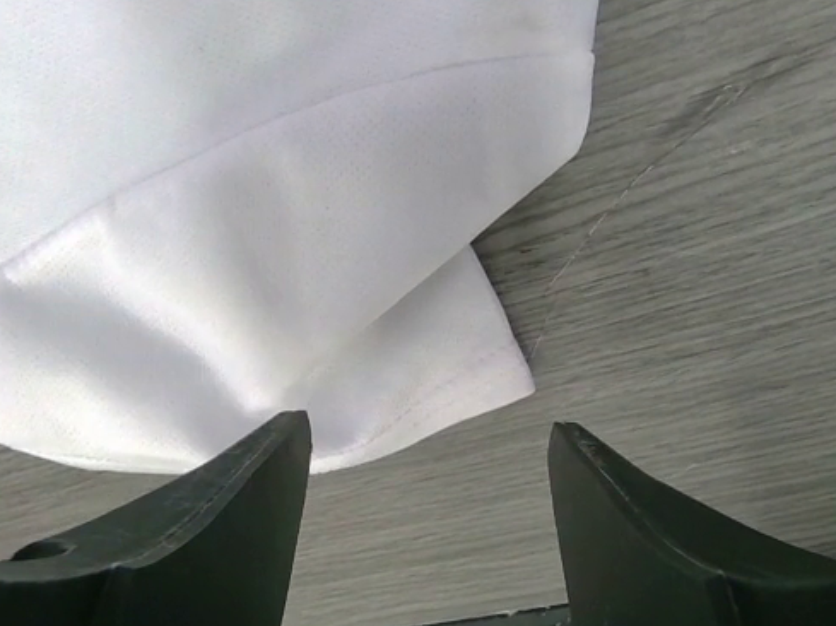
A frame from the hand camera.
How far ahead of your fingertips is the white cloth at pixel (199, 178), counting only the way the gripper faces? approx. 5.5 centimeters
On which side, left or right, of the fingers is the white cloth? left
